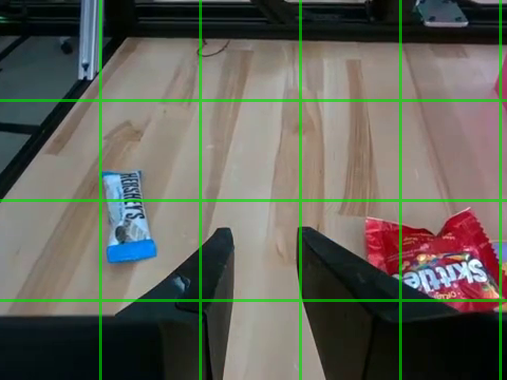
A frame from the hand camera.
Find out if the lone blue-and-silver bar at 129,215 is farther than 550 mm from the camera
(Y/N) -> N.
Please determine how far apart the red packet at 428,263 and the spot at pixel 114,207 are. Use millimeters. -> 226 mm.
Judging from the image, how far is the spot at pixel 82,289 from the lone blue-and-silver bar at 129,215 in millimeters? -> 60 mm.
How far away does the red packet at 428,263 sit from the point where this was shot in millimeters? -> 223 mm.
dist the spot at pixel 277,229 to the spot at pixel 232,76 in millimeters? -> 220 mm.
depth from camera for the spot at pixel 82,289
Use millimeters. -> 232 mm.
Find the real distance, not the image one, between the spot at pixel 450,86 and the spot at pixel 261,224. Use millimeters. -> 274 mm.
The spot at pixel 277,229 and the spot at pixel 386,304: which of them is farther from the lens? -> The spot at pixel 277,229.
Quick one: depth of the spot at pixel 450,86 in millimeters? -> 377 mm.
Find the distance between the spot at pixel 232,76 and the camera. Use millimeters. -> 402 mm.
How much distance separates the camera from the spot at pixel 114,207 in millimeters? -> 263 mm.
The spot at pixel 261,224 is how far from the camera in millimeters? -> 265 mm.
